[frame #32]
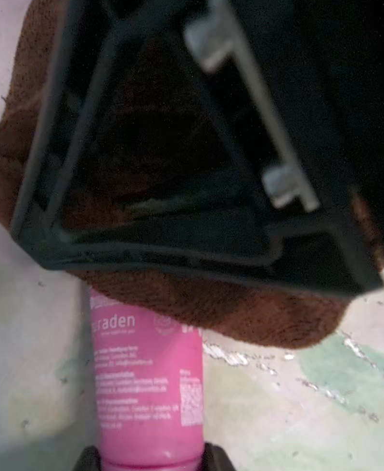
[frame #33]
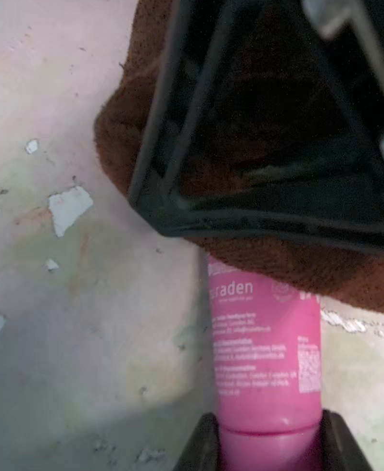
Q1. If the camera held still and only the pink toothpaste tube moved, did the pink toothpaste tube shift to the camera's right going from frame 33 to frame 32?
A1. No

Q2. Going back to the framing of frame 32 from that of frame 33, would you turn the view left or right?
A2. Right

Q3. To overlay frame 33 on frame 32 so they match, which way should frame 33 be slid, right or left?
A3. Left

